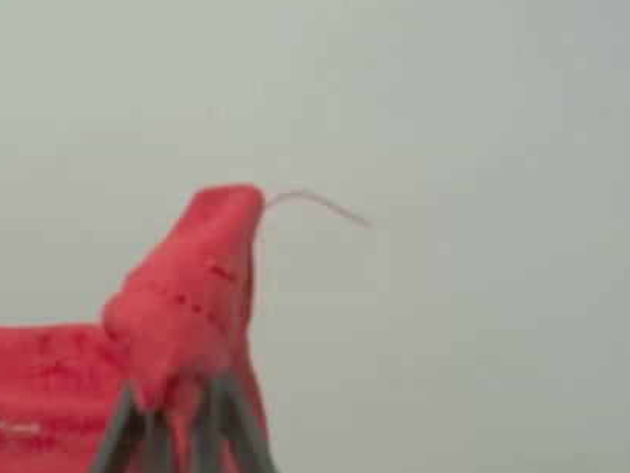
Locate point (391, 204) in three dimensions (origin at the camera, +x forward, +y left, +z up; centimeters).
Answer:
(51.4, -4.7, 1.9)

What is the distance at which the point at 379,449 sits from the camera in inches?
22.47

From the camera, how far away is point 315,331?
0.545 m

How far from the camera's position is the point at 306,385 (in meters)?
0.558

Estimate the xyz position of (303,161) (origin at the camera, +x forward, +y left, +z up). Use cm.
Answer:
(50.8, 0.9, 4.8)

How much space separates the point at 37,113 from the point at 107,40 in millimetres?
70

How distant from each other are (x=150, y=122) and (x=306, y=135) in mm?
103

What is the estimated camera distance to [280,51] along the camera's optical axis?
489mm

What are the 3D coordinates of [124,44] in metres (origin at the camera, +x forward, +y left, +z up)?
(0.492, 0.123, 0.124)

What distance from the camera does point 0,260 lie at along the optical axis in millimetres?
540

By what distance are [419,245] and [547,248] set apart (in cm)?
7.9

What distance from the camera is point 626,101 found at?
0.489 metres

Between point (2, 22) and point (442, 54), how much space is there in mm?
281

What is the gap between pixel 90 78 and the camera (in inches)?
19.62

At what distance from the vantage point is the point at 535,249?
1.703ft

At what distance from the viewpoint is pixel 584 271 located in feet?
1.715

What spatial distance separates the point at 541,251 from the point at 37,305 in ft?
1.163

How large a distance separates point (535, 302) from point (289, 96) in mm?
211
